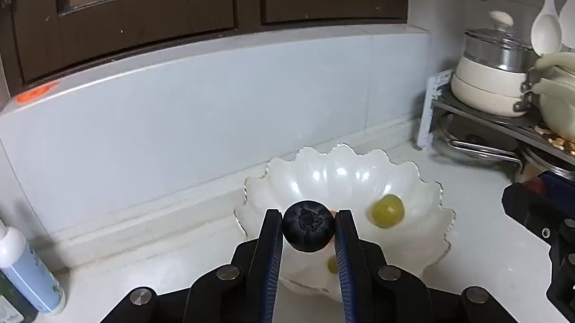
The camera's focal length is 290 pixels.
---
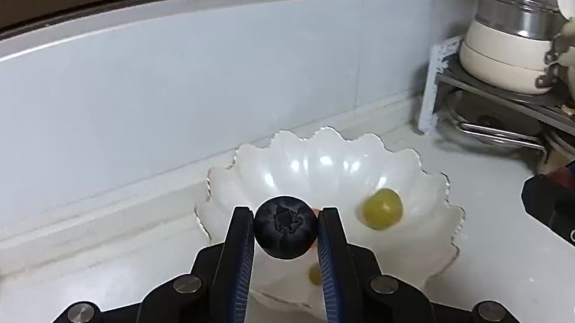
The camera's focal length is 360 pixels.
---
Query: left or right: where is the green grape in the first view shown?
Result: Right.
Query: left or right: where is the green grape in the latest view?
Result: Right.
